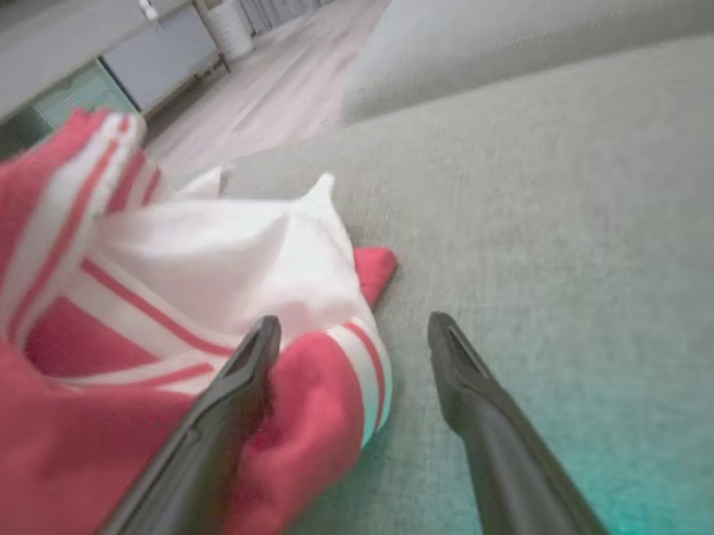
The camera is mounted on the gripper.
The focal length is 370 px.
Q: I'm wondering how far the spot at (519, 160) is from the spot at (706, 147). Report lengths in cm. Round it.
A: 7 cm
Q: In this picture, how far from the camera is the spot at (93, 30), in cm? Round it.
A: 229 cm
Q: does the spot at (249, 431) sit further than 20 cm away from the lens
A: no
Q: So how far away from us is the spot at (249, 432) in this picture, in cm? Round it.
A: 8 cm
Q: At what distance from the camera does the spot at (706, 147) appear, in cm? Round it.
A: 14 cm
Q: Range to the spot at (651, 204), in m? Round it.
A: 0.12 m
